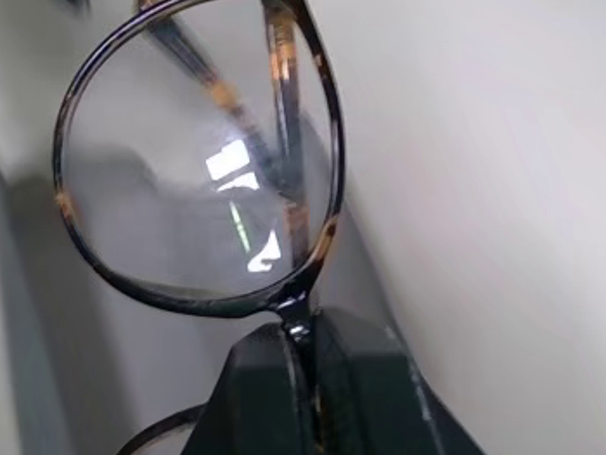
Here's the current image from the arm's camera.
**Question:** How much distance separates the camera from point (28, 450)?
**Answer:** 18.9 centimetres.

**Question:** which one closer to camera, point (120, 52) or point (25, 289)?
**Answer:** Point (120, 52).

**Question:** Report the depth value at point (16, 194).
**Answer:** 24.4 centimetres.

**Question:** Point (314, 35) vs point (115, 334), which is nearer the lens?
**Answer:** Point (314, 35).

